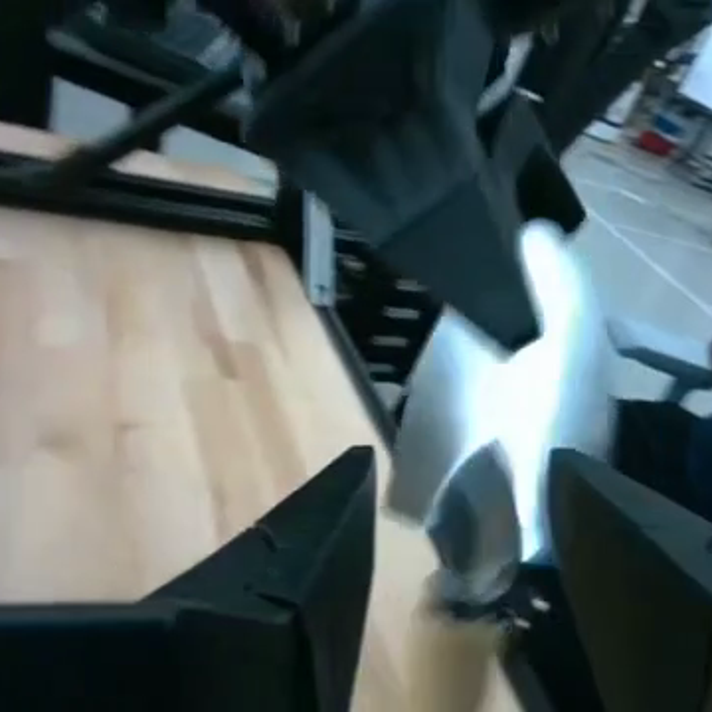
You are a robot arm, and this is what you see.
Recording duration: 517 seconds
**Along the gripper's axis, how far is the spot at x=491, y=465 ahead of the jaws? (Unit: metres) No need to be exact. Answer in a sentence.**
Projected onto the approach axis, the distance from the fingertips to the spot at x=491, y=465 comes to 0.04 m.

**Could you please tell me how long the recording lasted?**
The recording lasted 517 seconds.

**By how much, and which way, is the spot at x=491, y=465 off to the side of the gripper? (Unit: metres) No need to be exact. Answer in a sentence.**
The lateral shift required before the jaws line up with the spot at x=491, y=465 is 0.01 m to the right.

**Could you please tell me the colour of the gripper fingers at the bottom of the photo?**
The gripper fingers are black.

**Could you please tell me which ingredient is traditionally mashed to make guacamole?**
Ripe avocado

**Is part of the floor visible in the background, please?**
Yes, part of the floor can be seen in the background.

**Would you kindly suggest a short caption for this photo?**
Robot grippers working beside a wooden tabletop

